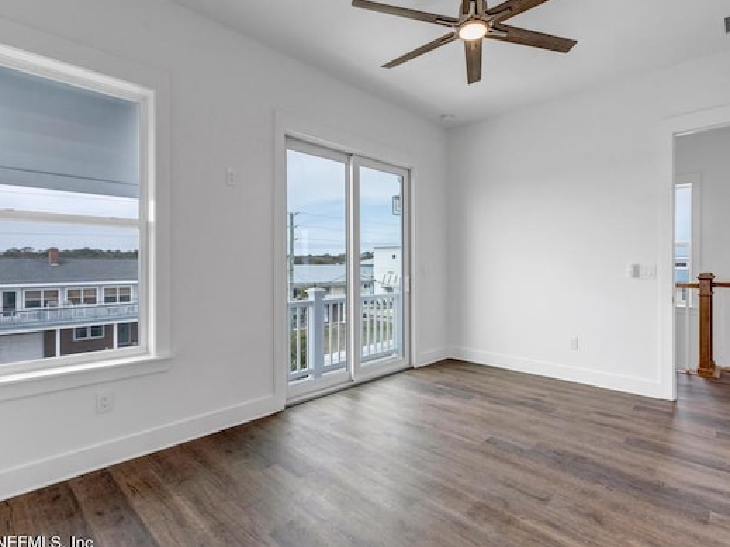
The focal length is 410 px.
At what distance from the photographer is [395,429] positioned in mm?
2959

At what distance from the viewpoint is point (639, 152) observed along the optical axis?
361 cm

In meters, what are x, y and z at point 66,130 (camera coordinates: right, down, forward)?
(-1.76, -0.85, 2.49)

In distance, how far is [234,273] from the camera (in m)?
3.10

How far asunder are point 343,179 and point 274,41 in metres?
1.31

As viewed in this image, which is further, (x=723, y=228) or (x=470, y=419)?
(x=723, y=228)

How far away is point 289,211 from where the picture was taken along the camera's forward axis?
354cm

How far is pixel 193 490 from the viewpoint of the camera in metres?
2.24

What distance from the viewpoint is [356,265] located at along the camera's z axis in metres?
4.09

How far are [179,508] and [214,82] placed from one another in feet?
8.89

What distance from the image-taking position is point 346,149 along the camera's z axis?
3.94m

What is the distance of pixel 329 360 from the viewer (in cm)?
406

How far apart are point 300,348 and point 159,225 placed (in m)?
1.69

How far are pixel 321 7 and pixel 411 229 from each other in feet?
8.15

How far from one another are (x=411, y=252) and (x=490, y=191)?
1.19 meters

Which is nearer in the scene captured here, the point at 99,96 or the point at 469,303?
the point at 99,96

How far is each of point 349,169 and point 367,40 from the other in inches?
48.3

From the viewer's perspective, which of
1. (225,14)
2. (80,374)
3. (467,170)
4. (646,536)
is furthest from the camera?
(467,170)

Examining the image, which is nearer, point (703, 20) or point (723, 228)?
point (703, 20)

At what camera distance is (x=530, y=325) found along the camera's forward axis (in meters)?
4.40

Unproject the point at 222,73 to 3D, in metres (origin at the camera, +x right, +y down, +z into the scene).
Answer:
(-1.04, -1.47, 3.02)

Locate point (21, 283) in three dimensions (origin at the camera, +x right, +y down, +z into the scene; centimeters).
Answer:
(-189, 5, 234)

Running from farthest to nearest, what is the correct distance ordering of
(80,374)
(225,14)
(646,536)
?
(225,14)
(80,374)
(646,536)
